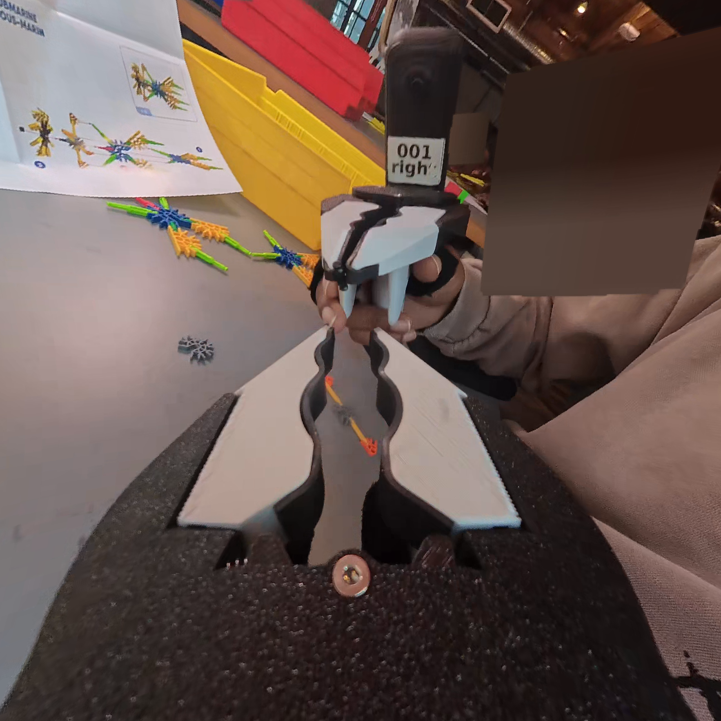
**Question:** What's the range from the camera to the point at <699, 350>? Write numbers in words.
**Answer:** two hundred thirty-nine millimetres

**Question:** Of the point at <215, 505> and the point at <167, 646>, which is a longer way from the camera?
**Answer:** the point at <215, 505>

**Question:** For this image, determine the depth of the point at <294, 252>. Write numbers in words.
**Answer:** four hundred fifteen millimetres

**Question:** What distance is the point at <391, 555> from the camera at? Write numbers in words.
**Answer:** one hundred ninety-five millimetres

